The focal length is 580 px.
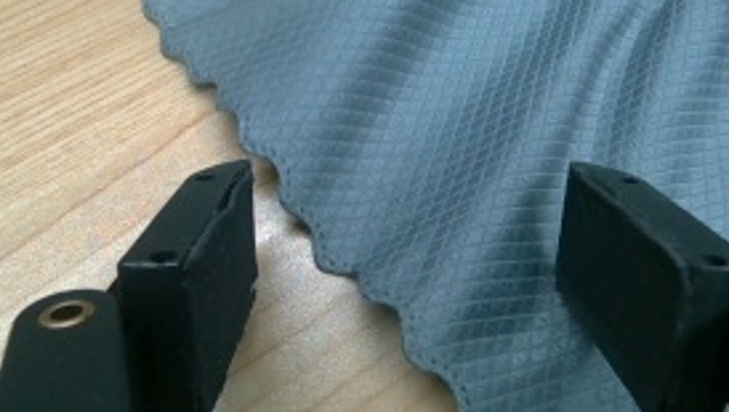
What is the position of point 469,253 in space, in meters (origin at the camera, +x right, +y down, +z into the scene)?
(0.017, 0.008, 0.095)

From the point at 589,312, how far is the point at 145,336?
2.40 inches

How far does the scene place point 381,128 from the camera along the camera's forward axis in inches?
4.20

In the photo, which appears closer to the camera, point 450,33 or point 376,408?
point 376,408

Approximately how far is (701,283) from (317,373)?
6.1 centimetres

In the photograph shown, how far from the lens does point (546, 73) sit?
12.8 centimetres

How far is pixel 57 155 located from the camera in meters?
0.119

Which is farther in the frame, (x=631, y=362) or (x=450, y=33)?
(x=450, y=33)

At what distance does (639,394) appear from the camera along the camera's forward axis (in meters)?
0.074

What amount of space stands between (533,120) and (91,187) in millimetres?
89

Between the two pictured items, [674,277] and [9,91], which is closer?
[674,277]

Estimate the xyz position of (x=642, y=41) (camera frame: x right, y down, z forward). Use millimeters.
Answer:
(65, -39, 135)

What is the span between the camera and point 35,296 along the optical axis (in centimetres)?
10.5

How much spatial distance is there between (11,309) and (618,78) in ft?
0.436

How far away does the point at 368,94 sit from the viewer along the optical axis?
110 millimetres

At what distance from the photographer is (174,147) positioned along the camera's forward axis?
0.121 meters

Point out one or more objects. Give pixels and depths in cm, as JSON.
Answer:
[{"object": "cloth", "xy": [530, 54], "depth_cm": 13.0}]

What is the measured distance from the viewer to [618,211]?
0.254 ft
